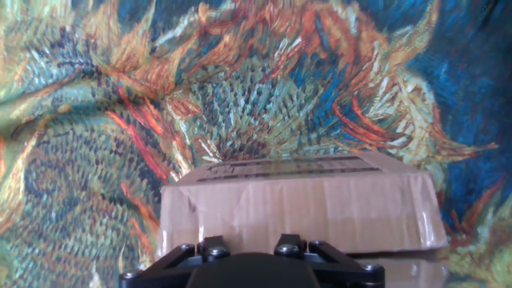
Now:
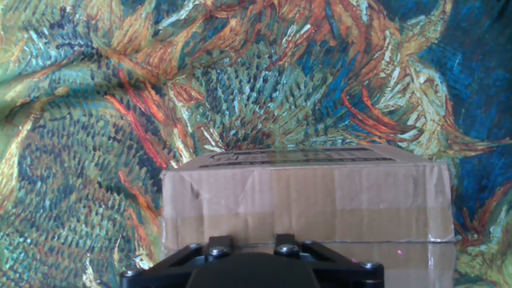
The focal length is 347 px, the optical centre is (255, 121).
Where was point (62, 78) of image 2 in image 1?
[64, 96]
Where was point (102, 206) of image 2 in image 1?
[105, 217]
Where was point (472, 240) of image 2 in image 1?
[461, 240]
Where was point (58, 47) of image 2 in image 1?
[59, 66]
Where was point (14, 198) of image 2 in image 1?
[21, 211]
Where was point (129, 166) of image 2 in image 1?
[130, 178]
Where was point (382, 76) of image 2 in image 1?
[370, 86]
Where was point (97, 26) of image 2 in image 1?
[96, 45]
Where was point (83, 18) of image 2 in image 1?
[82, 36]
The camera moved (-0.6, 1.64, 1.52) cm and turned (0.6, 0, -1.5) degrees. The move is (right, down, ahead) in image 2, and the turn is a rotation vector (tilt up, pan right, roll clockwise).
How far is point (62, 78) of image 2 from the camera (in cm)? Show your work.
Same point in image 1: (64, 96)
Lens distortion: small
Without the rotation = (64, 96) rotated by (-0.6, 0, 1.5) degrees = (65, 95)
Parallax in y = 95 - 78 = 17 px
Pixels from centre = 95 - 121 = -26 px
Depth = (focal length × move down - pixels from centre × move ahead) / parallax = (347 × 1.64 - (-26) × 1.52) / 17 = (569.08 - (-39.52)) / 17 = 608.6 / 17 = 35.8 cm
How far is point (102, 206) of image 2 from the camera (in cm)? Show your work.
Same point in image 1: (105, 217)
Lens distortion: small
Without the rotation = (105, 217) rotated by (-0.6, 0, 1.5) degrees = (102, 217)
Parallax in y = 217 - 206 = 11 px
Pixels from centre = 217 - 121 = 96 px
Depth = (focal length × move down - pixels from centre × move ahead) / parallax = (347 × 1.64 - 96 × 1.52) / 11 = (569.08 - 145.92) / 11 = 423.16 / 11 = 38.5 cm
